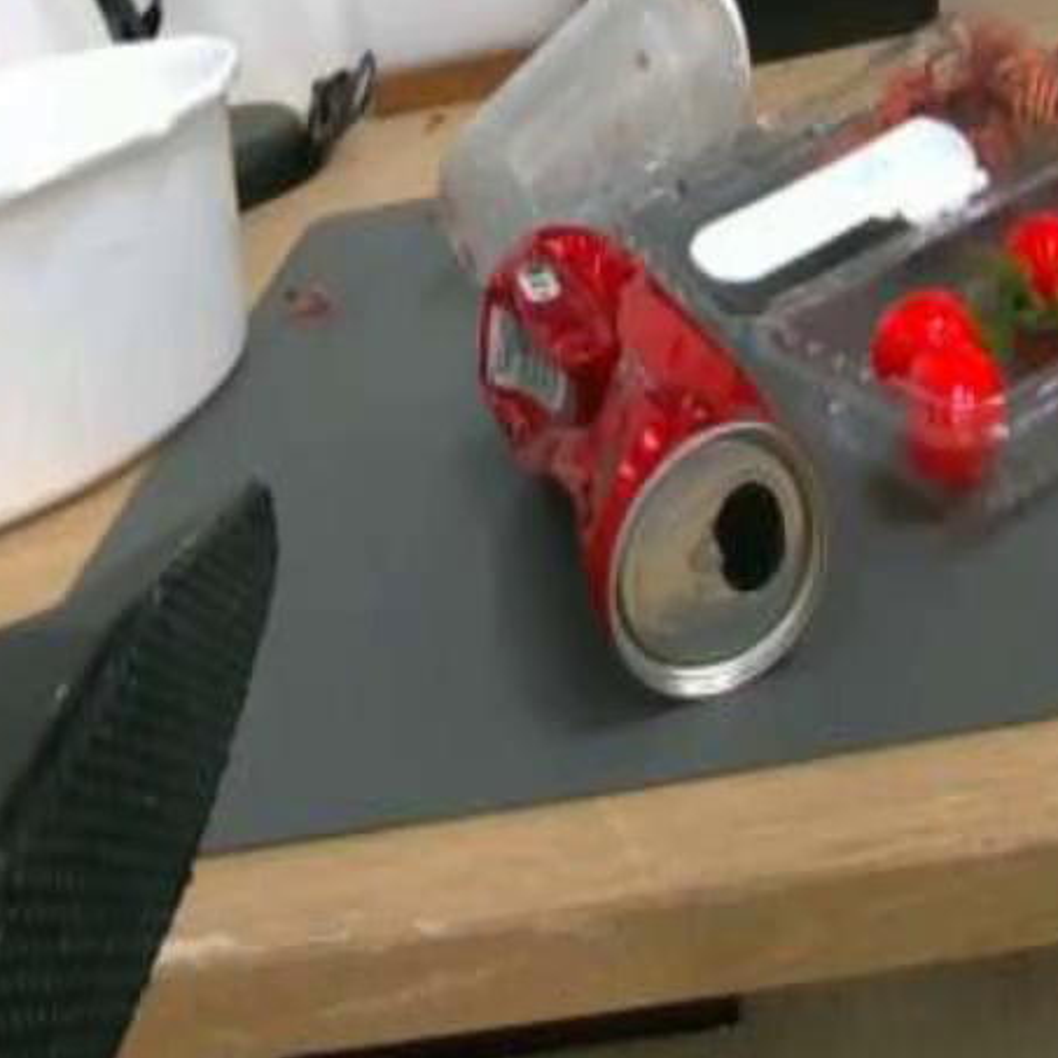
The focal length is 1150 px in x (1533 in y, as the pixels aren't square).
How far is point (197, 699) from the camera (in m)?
0.101
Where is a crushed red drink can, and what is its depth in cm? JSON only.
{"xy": [617, 398], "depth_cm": 26.7}
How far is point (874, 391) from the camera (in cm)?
30.3
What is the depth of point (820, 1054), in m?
1.116
